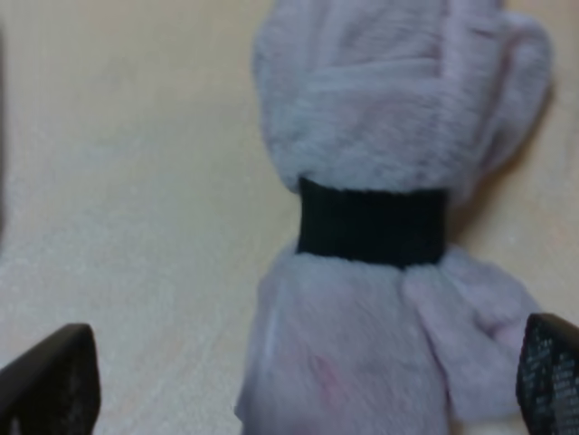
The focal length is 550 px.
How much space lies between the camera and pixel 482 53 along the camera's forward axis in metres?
0.17

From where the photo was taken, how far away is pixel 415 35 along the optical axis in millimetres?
163

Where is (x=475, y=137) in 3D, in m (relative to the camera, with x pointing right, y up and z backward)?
(0.059, 0.026, -0.178)

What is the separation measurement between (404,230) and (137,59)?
154mm

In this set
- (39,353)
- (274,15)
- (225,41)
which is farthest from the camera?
(225,41)

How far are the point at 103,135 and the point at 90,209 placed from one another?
0.04m

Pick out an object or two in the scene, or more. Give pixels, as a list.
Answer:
- black band [372,222]

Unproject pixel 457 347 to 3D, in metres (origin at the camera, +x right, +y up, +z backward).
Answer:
(0.053, -0.041, -0.176)

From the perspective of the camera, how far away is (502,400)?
0.598 feet

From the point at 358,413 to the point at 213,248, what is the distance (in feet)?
0.38

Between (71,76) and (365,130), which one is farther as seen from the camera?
(71,76)

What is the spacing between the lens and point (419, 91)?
164 mm

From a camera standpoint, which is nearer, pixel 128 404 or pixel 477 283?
pixel 477 283

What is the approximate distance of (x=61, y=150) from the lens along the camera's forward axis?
268mm

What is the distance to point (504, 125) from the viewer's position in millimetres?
193

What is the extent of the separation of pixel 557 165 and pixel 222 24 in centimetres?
15.5

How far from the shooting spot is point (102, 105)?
26.2 centimetres

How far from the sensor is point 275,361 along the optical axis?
0.17 metres
